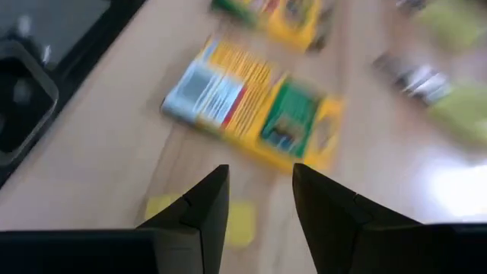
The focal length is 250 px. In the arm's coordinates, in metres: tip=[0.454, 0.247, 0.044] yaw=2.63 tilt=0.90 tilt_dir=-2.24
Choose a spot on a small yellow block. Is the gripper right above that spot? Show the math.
Small yellow block: pixel (240, 223)
Spot straight below the gripper: (246, 200)
Error right in the image ~ -0.004 m
Error up in the image ~ -0.013 m
Image right, in the arm's axes = (cos(yaw), sin(yaw)) = (cos(2.63), sin(2.63)) = (-0.872, 0.490)
Image up, in the arm's axes = (-sin(yaw), cos(yaw)) = (-0.490, -0.872)
Move = error right * image right + error up * image up = -0.004 * (-0.872, 0.490) + (-0.013) * (-0.490, -0.872) = (0.010, 0.009) m
Target = tip + move = (0.454, 0.247) + (0.010, 0.009) = (0.464, 0.256) m
Length of the move = sqrt(0.010**2 + 0.009**2) = 0.013 m
Lined up (within 0.02 m)? 0.013 < 0.02, so yes
